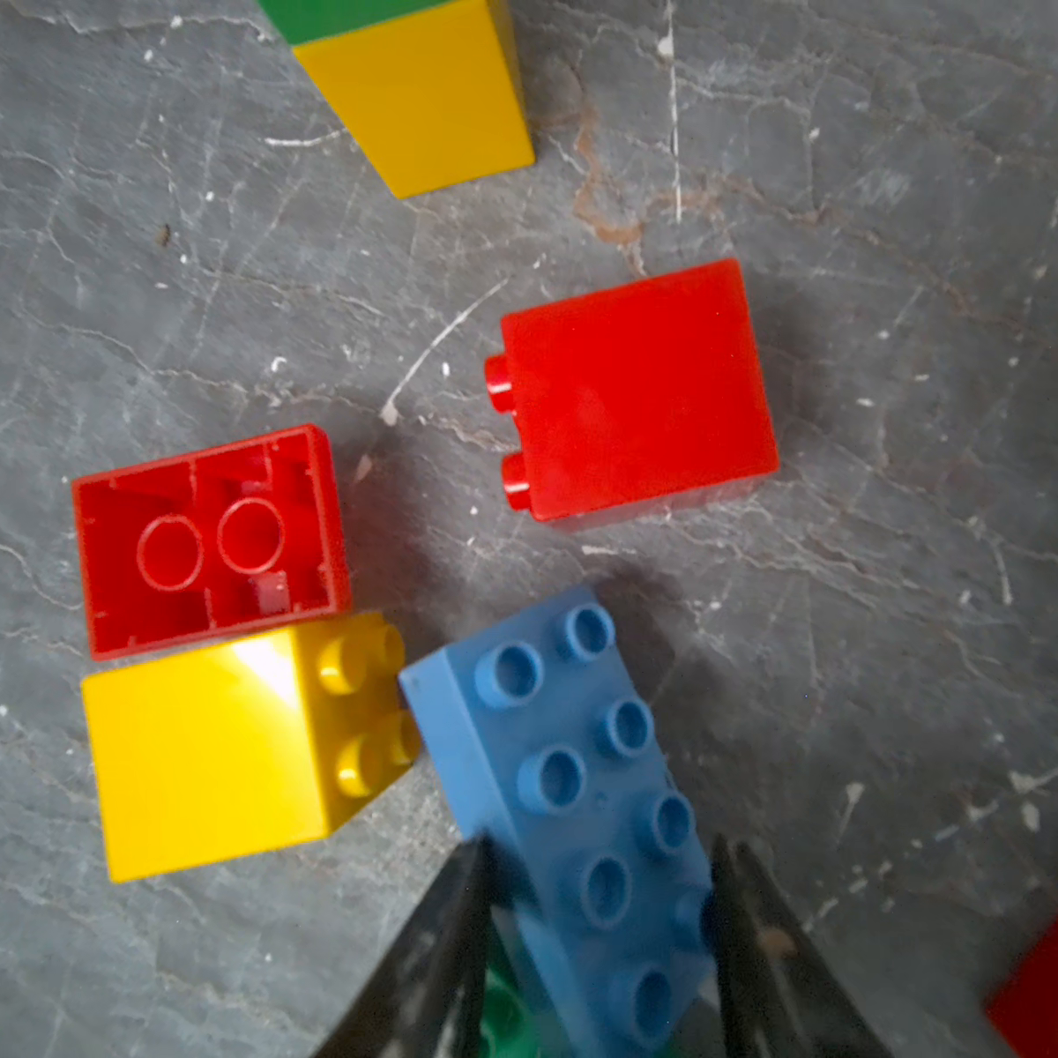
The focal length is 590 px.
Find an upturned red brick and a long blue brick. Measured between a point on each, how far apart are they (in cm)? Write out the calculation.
Upturned red brick: pixel (206, 540), depth ≈ 10.8 cm
Long blue brick: pixel (582, 807), depth ≈ 9.4 cm
Offset across the image ≈ 8.0 cm
Depth offset = 10.8 - 9.4 = 1.4 cm
Total distance = sqrt(offset across the image^2 + depth offset^2) = sqrt(8.0^2 + 1.4^2) = 8.1 cm
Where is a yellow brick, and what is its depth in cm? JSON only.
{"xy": [215, 742], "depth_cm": 9.5}
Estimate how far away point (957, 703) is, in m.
0.114
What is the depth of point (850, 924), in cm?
11.4
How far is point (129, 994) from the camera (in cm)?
12.7
